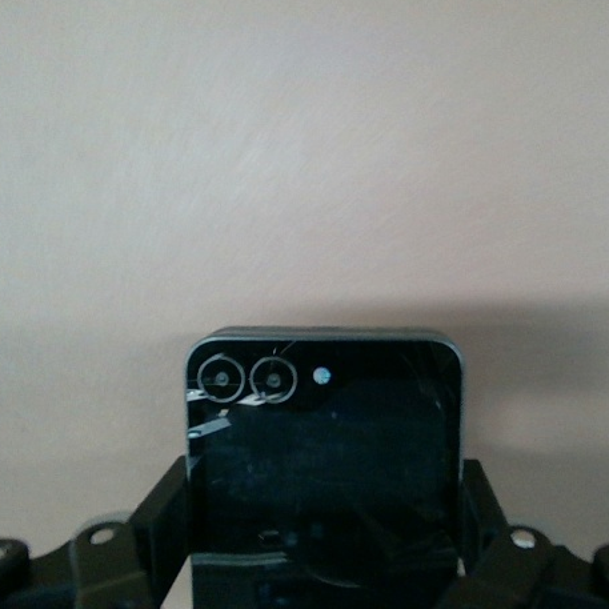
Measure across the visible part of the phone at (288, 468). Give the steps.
Actual size ≈ 7.4 cm
Edge pixels: (188, 468), (460, 468)
Apparent size = 460 - 188 = 272 px
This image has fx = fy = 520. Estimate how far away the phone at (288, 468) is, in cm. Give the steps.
Distance from the camera = focal length * actual size / apparent size = 520 * 7.4 / 272 = 14.1 cm
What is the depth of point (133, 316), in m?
0.174
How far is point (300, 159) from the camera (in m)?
0.167
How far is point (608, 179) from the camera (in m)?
0.165
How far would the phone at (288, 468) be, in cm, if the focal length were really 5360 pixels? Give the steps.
Distance from the camera = focal length * actual size / apparent size = 5360 * 7.4 / 272 = 145.8 cm
